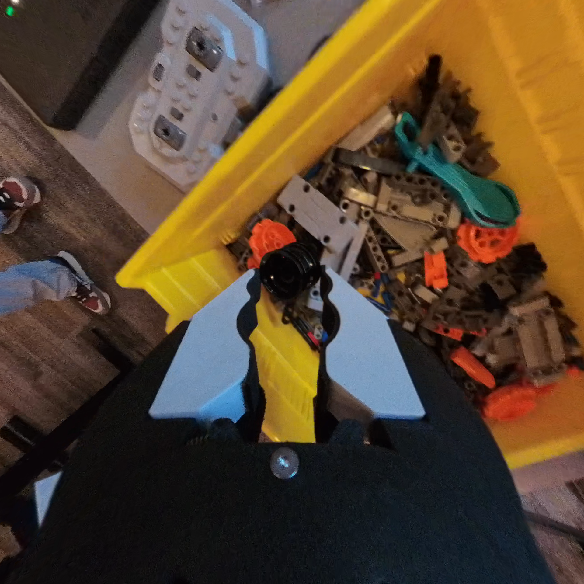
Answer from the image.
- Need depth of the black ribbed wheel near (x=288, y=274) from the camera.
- Approx. 5.7 inches
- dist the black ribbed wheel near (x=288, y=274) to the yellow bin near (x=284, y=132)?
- Approx. 2.8 inches
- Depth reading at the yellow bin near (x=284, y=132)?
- Approx. 3.9 inches
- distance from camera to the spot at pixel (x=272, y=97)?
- Approx. 6.4 inches
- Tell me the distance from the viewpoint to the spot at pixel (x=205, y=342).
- Approx. 3.3 inches
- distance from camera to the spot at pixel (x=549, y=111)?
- Approx. 4.4 inches
